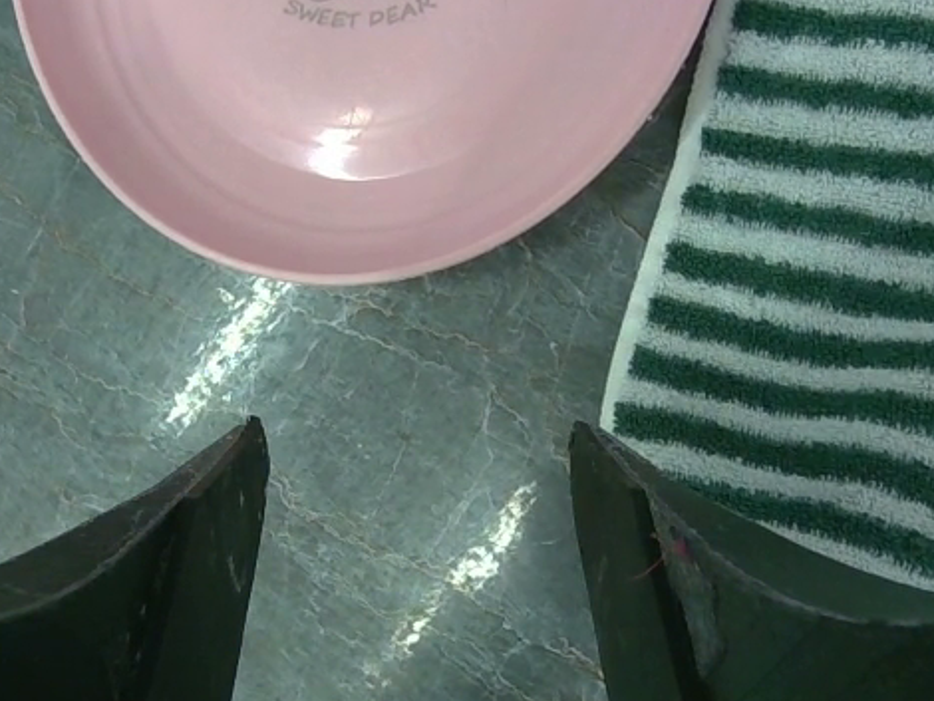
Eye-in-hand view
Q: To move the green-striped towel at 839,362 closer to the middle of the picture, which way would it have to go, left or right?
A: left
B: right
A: A
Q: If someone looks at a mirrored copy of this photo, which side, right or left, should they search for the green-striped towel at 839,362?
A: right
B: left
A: B
